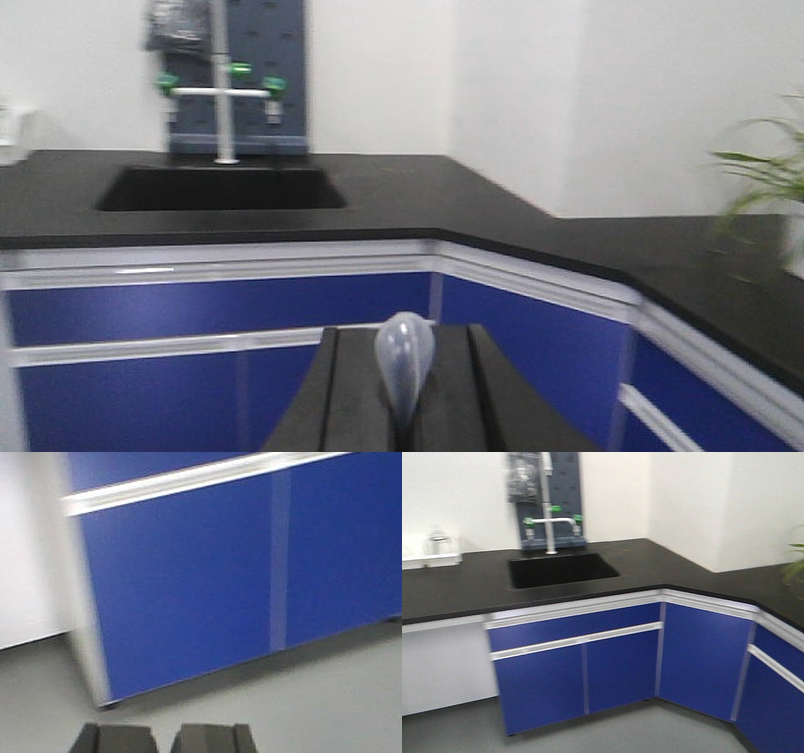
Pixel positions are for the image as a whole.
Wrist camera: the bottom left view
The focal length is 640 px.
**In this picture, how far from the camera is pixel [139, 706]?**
1.4 m

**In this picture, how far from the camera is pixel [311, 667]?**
1.5 m

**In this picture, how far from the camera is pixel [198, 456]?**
1.0 m

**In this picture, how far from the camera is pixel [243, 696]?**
1.4 m

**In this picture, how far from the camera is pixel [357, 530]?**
1.3 m

